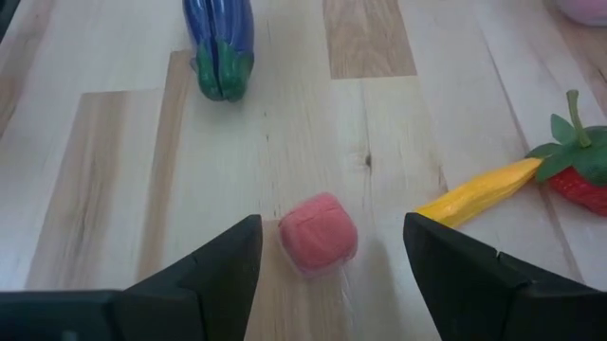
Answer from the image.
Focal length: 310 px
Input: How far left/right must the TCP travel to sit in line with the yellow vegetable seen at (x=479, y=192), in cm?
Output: Right 6.1 centimeters.
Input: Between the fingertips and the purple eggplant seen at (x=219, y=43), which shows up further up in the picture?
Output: The purple eggplant seen at (x=219, y=43).
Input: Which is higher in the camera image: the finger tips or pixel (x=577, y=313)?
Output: The finger tips.
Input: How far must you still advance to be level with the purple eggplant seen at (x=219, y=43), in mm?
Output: Around 52 millimeters.
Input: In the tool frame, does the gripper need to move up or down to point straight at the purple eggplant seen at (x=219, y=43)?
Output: Up.
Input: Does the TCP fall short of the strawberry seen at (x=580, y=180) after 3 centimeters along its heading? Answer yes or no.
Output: No.
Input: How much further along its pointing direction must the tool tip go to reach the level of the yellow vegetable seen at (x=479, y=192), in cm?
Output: Around 1.9 centimeters.
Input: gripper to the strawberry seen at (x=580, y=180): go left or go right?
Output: Right.
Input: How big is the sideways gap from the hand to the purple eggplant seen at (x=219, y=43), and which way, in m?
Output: Left 0.049 meters.
